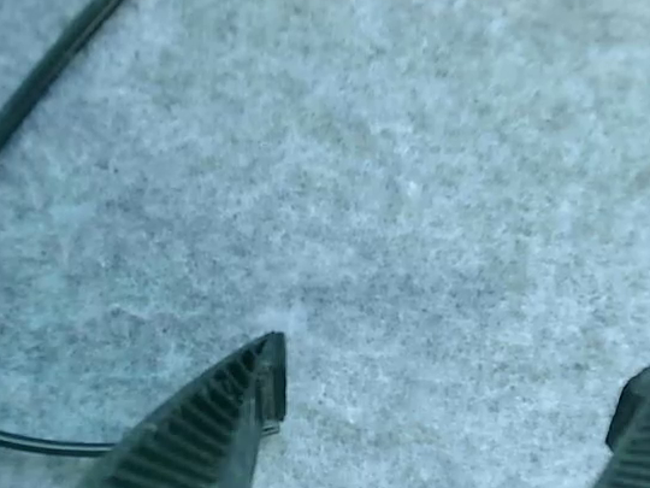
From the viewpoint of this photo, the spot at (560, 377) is 141 millimetres away.
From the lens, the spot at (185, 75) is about 142 millimetres away.
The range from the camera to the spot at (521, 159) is 147 millimetres.
